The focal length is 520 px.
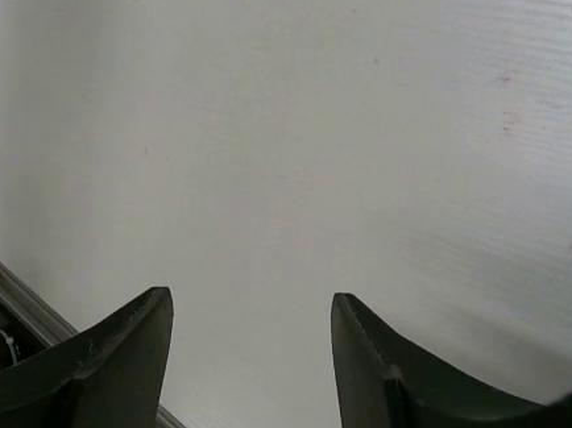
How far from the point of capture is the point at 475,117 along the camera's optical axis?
241 mm

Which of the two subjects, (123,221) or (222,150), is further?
(123,221)

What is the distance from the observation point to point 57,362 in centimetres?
8.8

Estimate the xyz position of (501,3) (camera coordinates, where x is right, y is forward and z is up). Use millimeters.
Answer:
(93, 231, 91)

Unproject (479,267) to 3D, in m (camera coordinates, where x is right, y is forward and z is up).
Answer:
(0.091, 0.244, -0.026)

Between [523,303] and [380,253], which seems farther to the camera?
[380,253]

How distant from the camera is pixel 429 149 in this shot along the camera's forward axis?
0.841ft

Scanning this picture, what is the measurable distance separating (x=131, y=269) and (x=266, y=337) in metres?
0.159

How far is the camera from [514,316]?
0.235 m

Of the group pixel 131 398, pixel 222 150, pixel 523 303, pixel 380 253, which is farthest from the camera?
pixel 222 150

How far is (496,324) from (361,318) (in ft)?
0.494

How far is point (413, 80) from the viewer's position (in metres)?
0.259

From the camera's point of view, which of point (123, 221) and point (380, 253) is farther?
point (123, 221)

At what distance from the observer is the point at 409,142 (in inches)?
10.36

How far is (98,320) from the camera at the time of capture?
1.579 feet

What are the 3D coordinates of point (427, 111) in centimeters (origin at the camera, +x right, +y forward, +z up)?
(6.9, 25.6, 5.0)

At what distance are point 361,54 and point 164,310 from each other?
0.613 ft

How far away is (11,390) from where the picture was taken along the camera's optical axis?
0.240ft

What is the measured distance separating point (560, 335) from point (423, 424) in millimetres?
191

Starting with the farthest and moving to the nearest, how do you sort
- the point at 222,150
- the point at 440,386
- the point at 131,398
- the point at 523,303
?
the point at 222,150, the point at 523,303, the point at 131,398, the point at 440,386

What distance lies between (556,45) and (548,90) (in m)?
0.018

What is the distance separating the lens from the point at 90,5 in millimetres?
443

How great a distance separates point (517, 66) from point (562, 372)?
5.29 inches
